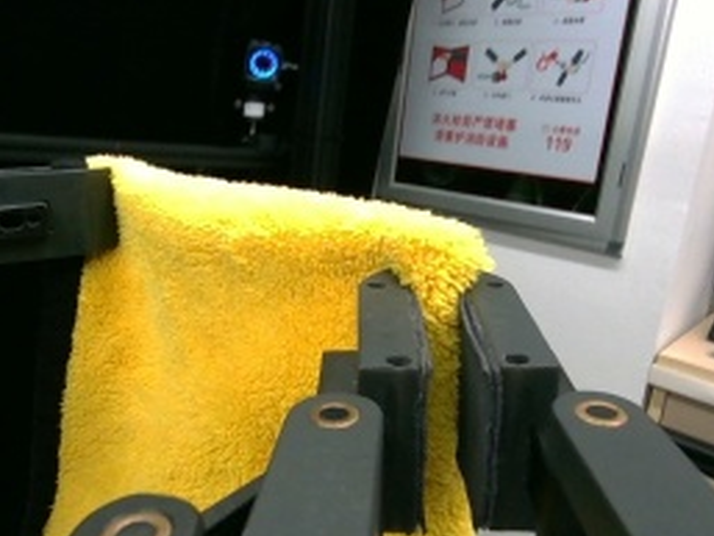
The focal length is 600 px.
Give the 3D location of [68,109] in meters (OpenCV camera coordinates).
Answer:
(-0.492, -0.270, 1.046)

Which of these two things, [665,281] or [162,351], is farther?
[665,281]

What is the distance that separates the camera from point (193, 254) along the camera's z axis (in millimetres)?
161

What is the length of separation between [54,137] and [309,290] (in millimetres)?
1023

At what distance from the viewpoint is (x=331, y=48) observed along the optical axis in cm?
125.4

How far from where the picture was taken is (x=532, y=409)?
80 millimetres

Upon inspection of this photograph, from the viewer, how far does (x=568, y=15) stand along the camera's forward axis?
1168 millimetres

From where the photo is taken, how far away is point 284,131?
52.47 inches

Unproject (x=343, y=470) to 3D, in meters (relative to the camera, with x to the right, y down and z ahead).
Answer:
(-0.001, 0.021, 0.061)

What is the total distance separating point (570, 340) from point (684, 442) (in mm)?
407

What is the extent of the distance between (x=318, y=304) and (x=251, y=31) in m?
1.25

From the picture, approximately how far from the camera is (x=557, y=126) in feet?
3.96

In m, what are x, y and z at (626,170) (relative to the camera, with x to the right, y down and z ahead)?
(0.510, -0.183, 1.124)

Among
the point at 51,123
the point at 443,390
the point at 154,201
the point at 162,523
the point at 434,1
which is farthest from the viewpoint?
the point at 434,1

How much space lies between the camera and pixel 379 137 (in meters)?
1.34

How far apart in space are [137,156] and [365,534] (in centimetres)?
113.8

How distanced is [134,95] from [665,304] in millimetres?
1058

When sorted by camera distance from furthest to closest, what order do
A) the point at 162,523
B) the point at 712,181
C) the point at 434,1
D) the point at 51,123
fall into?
the point at 434,1 > the point at 712,181 > the point at 51,123 > the point at 162,523

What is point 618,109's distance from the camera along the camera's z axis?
112.3 centimetres

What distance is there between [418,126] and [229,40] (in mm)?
461

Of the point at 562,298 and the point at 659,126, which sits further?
the point at 562,298

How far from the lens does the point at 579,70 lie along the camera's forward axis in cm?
116.6

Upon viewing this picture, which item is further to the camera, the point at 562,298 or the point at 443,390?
the point at 562,298
